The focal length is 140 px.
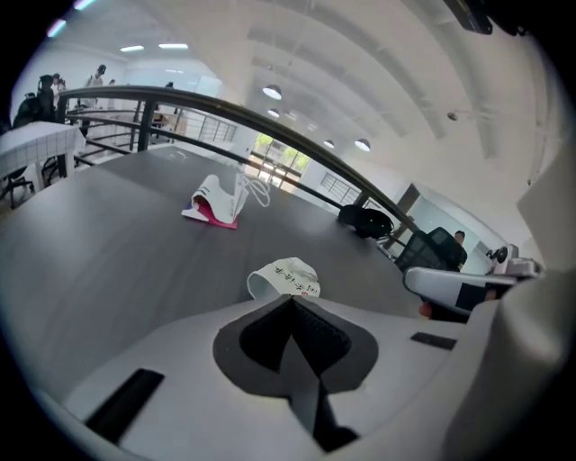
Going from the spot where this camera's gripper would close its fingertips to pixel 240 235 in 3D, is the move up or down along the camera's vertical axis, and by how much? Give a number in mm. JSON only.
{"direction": "up", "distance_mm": 37}

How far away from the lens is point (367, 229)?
2.275 feet

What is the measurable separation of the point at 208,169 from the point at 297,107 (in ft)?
19.955

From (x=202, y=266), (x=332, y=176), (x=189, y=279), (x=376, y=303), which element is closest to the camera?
(x=189, y=279)

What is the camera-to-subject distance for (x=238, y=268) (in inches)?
7.24

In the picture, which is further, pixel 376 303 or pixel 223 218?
pixel 376 303

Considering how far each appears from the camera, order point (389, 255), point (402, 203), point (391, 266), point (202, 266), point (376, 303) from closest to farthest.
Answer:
1. point (202, 266)
2. point (376, 303)
3. point (391, 266)
4. point (389, 255)
5. point (402, 203)

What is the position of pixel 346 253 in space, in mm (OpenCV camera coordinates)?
(179, 84, 403)

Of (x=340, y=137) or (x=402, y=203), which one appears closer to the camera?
(x=402, y=203)

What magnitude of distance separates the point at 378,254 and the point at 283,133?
0.742 meters

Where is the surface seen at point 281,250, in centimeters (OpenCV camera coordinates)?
(-1.5, 4.8, 26.4)

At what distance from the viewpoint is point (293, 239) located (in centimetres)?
31.9

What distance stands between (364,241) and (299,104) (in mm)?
6100

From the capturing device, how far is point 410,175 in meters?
3.071

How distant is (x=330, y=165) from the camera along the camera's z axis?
0.694 m

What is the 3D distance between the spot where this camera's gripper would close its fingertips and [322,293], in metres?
0.138

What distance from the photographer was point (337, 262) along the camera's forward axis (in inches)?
13.19

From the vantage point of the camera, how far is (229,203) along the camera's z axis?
25.7 cm

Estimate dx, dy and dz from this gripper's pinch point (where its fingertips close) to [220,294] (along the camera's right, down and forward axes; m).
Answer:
(-0.089, 0.027, 0.030)

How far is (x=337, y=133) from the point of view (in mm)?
5126

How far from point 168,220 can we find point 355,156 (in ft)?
21.637

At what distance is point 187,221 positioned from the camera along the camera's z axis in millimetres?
201

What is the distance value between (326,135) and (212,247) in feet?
22.195

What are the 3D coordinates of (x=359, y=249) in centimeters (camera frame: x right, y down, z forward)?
(27.6, 9.1, 49.3)

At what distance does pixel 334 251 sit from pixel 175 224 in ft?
1.228

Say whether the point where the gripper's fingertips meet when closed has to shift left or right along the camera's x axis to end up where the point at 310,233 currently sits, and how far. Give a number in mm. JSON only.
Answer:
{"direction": "right", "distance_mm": 56}

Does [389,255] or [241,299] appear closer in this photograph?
[241,299]
